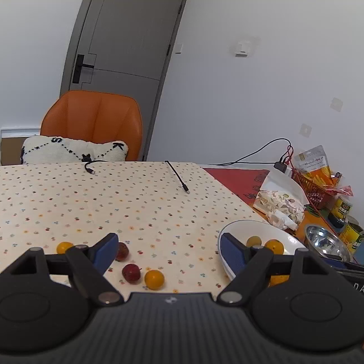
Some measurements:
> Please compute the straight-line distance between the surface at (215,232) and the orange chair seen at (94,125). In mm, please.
Straight line: 763mm.
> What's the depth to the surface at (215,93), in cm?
The depth is 124.9cm.
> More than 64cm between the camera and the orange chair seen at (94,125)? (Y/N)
Y
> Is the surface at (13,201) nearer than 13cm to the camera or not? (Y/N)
N
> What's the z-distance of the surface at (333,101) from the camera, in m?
Roughly 0.675m.
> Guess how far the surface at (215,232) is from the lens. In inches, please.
I'd say 15.2in.
